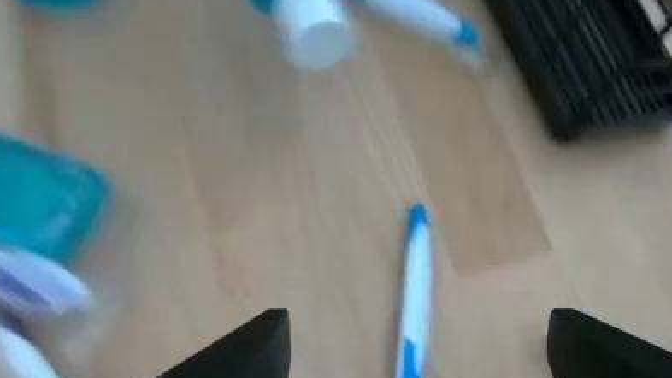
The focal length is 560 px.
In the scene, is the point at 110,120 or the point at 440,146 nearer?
the point at 110,120

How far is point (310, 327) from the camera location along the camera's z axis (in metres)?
0.20

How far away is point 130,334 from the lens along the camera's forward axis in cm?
19.0

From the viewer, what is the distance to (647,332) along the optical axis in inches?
8.87

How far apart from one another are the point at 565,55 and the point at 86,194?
0.22 meters

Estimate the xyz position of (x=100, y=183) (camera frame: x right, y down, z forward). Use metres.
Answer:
(-0.085, -0.001, 0.203)

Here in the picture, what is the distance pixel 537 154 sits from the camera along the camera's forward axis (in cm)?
25.9

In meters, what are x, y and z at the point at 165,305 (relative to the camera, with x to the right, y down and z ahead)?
(-0.061, 0.042, 0.197)

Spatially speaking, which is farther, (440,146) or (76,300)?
(440,146)

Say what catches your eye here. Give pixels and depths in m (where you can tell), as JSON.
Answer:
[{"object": "small black wire-mesh holder", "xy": [636, 11]}, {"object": "blue-and-white toothbrush", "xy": [404, 372], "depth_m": 0.193}]

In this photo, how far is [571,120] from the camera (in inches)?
9.82

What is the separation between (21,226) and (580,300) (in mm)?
214

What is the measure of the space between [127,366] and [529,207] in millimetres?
176

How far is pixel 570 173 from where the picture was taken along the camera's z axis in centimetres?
25.7

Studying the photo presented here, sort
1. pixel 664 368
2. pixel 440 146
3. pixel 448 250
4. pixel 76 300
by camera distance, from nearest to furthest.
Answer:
pixel 664 368
pixel 76 300
pixel 448 250
pixel 440 146

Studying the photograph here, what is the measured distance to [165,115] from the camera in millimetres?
233

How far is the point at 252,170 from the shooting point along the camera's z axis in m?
0.23

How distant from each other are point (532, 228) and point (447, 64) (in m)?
0.09
